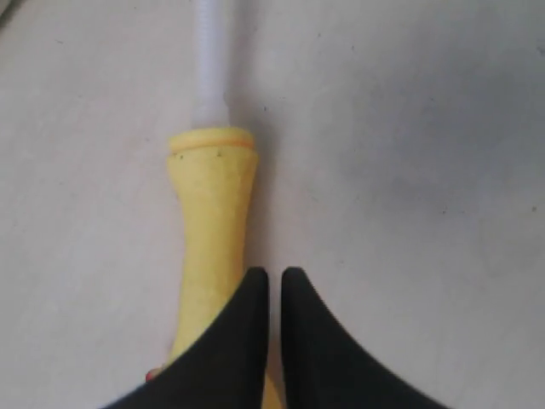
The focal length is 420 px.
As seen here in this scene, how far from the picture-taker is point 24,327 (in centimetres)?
20.1

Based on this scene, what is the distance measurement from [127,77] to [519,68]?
0.195 metres

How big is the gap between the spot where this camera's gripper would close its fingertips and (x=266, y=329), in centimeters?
1.4

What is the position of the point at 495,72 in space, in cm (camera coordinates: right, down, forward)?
(10.7, -5.4, 20.3)

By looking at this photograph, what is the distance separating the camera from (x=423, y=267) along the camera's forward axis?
0.617 ft

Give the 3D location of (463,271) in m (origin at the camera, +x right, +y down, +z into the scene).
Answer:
(0.085, 0.038, 0.186)

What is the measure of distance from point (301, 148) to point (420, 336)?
0.100 meters

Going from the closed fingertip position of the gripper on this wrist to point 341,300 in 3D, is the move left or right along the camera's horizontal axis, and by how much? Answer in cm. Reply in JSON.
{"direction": "right", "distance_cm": 3.0}

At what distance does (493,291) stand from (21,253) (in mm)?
220

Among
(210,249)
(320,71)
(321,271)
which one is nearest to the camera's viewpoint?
(210,249)

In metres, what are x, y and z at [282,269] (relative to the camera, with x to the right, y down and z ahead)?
(0.005, 0.039, 0.194)

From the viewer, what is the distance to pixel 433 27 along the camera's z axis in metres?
0.211

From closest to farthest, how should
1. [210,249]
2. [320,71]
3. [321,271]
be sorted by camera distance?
[210,249] < [321,271] < [320,71]

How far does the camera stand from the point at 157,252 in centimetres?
20.1

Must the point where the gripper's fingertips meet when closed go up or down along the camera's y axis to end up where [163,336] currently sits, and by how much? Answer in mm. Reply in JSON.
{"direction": "down", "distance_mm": 37}

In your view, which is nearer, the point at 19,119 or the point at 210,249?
the point at 210,249

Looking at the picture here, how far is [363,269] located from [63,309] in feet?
0.465

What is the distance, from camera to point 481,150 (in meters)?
0.196

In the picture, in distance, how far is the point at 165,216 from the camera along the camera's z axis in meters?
0.205

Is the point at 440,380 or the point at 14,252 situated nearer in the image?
the point at 440,380

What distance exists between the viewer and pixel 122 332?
0.642 ft

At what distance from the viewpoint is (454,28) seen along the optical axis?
210 millimetres

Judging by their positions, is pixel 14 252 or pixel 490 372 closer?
pixel 490 372

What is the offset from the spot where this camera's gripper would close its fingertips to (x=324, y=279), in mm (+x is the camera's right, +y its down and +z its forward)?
(23, 11, 72)

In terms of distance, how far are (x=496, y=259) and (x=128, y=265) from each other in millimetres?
168

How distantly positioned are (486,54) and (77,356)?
0.241m

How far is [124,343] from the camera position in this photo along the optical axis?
0.194 m
